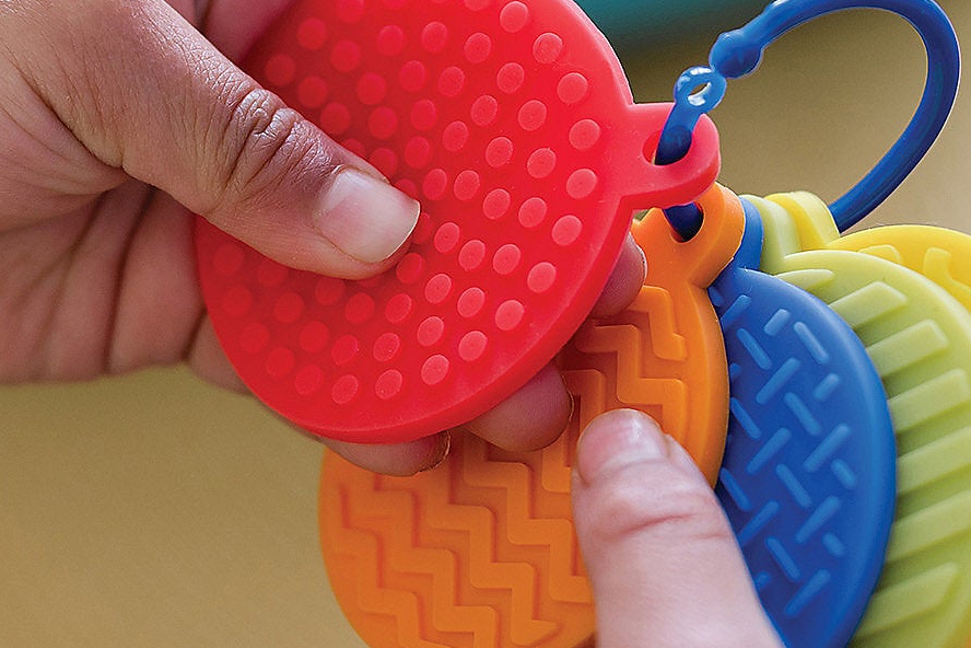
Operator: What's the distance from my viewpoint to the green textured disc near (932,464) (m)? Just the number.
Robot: 0.278
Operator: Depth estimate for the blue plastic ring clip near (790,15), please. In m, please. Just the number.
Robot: 0.280
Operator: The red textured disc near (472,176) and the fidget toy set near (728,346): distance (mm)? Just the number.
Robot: 41
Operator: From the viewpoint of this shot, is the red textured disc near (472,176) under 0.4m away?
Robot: Yes.
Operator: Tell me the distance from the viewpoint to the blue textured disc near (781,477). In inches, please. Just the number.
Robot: 11.2
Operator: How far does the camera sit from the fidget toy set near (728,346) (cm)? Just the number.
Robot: 29.5
